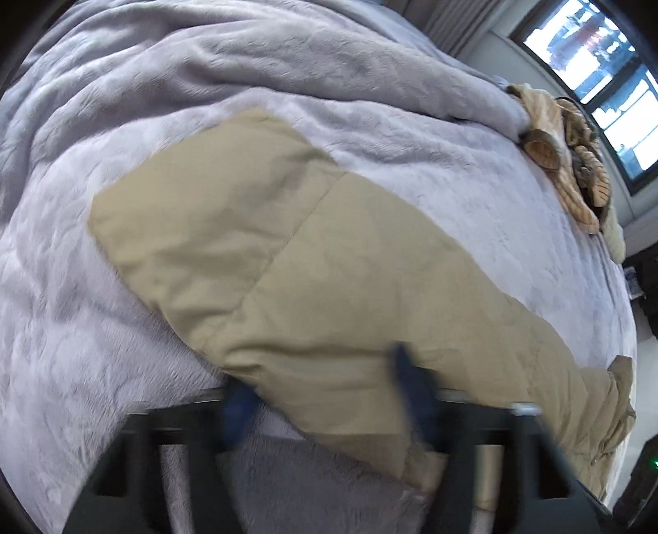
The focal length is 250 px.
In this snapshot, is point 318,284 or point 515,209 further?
point 515,209

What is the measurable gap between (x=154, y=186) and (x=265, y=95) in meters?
0.103

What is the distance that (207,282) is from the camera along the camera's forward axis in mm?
92

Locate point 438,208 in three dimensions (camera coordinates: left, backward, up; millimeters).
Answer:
(-81, -173, 53)

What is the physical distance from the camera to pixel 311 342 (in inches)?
3.90

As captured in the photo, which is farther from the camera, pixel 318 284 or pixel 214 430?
pixel 318 284

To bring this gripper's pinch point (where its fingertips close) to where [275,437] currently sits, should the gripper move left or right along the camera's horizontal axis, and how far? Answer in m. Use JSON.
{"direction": "left", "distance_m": 0.023}

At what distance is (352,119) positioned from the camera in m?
0.166

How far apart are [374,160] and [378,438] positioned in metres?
0.171

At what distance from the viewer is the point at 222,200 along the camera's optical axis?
0.096 m

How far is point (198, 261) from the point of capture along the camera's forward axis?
91mm

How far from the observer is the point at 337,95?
0.548ft

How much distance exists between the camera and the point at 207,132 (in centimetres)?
11.0

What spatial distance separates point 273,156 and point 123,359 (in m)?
0.112

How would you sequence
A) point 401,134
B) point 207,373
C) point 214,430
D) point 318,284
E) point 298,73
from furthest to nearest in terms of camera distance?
point 401,134, point 298,73, point 318,284, point 207,373, point 214,430

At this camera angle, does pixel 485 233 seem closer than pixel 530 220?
Yes

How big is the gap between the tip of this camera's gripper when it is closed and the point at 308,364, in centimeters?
3.3

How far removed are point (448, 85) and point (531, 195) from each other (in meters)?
0.206

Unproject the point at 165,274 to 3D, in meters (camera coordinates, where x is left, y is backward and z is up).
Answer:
(0.065, -0.085, 0.002)

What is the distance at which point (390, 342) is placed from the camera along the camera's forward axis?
11.4 centimetres

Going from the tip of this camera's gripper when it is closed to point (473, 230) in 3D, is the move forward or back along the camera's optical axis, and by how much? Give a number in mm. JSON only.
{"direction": "forward", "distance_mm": 48}

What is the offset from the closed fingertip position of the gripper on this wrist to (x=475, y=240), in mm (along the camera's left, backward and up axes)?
(-114, -44, 66)

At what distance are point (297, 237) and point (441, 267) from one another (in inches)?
3.42

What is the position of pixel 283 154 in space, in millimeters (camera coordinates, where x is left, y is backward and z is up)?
(24, -117, 64)

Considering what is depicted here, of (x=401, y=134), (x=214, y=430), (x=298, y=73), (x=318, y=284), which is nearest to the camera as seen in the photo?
(x=214, y=430)

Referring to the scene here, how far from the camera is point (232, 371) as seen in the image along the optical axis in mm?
88

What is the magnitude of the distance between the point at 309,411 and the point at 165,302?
7.3 centimetres
